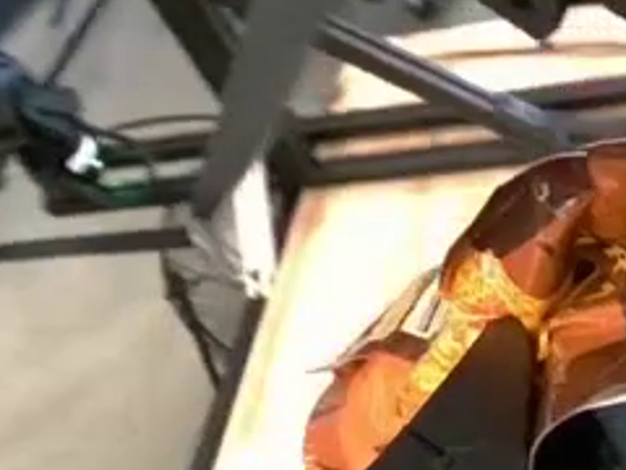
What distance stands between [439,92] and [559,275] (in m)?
0.548

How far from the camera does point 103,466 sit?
5.890ft

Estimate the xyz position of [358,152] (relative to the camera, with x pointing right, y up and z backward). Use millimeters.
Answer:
(42, 72, -742)

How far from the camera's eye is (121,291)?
2.115 metres

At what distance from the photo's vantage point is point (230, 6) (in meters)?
0.613

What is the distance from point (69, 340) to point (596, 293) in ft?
6.851

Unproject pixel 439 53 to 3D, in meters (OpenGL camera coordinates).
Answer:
(0.121, 0.172, -0.790)

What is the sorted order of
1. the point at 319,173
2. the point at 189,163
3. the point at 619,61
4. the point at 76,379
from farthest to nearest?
1. the point at 76,379
2. the point at 189,163
3. the point at 319,173
4. the point at 619,61

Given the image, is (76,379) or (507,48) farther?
(76,379)

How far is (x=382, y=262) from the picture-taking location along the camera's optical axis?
0.668 meters

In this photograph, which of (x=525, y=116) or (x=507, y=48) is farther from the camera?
(x=507, y=48)

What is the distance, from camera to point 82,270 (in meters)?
2.235

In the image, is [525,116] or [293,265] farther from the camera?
[293,265]

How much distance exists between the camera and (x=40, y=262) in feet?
7.660

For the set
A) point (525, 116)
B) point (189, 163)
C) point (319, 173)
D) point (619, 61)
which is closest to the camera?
point (525, 116)

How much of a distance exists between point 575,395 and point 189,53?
0.603 meters

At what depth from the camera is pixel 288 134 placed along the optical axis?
729 millimetres

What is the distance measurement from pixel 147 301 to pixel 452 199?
1469 mm

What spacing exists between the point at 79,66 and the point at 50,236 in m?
0.713

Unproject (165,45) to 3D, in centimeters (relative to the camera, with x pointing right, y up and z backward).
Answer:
(-43.5, 58.1, -269.9)

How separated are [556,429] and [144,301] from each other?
2018 millimetres

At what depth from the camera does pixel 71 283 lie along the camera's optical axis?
2219 millimetres

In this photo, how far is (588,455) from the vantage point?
7.4 centimetres
